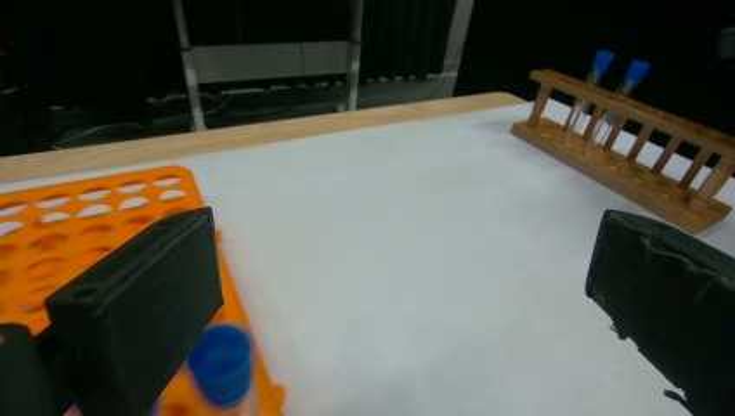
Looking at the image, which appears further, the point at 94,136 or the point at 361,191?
the point at 94,136

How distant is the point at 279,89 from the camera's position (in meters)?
2.235

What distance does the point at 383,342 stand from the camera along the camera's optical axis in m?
0.236

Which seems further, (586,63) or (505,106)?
(586,63)

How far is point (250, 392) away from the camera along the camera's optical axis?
0.518 feet

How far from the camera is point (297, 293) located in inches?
10.28

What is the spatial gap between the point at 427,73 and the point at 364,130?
2.388 metres

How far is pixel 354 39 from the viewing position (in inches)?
69.09

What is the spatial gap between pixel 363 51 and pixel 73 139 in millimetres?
1563

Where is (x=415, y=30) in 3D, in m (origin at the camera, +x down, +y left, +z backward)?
(-1.139, -0.302, -2.392)

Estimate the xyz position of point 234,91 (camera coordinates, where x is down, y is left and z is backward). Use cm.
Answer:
(-65.9, 74.3, -209.9)

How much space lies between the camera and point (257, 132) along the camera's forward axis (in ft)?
1.615

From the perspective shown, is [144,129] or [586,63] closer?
[586,63]

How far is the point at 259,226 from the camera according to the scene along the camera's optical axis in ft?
1.031

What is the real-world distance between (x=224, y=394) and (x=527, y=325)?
20.0 cm

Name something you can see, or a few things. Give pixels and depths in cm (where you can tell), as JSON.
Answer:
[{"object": "orange rack", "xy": [85, 215], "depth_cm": 23.6}, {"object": "blue-capped tube", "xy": [221, 368]}]

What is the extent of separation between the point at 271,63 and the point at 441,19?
129.2 centimetres

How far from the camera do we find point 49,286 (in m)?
0.190
